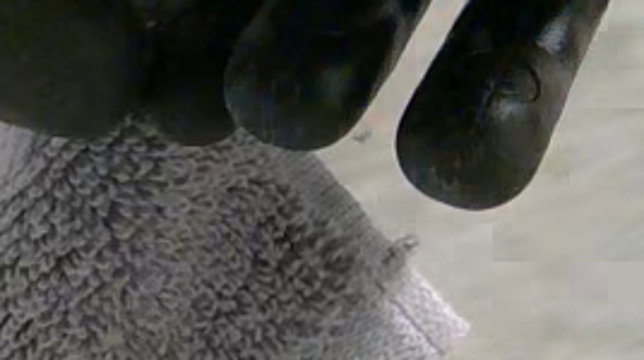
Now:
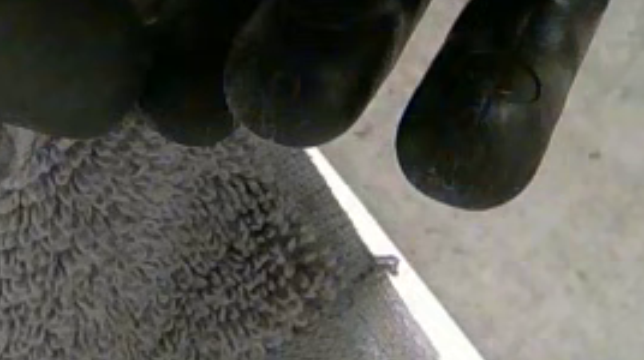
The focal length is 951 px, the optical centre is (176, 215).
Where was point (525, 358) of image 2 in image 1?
out of view
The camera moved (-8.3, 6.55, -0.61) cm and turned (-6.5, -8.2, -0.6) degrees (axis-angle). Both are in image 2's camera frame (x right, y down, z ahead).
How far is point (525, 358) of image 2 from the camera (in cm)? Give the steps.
Match in image 1: out of view, so can't triangulate
Depth by eye: about 62.9 cm
